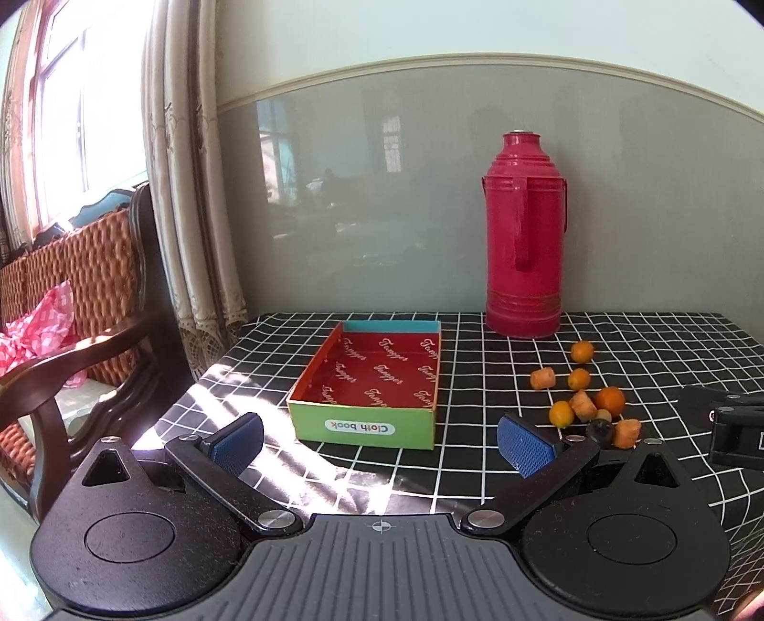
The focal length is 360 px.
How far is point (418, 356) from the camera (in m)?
0.579
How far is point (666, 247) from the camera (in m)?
0.588
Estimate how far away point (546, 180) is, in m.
0.492
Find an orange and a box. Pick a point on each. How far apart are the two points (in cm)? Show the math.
Orange: at (611, 400), depth ≈ 36.4 cm
Box: at (367, 389), depth ≈ 50.0 cm
Difference in the image plane ≈ 30.0 cm
Depth difference = 50.0 - 36.4 = 13.6 cm
Distance = √(difference in the image plane² + depth difference²) = √(30.0² + 13.6²) = 32.9 cm
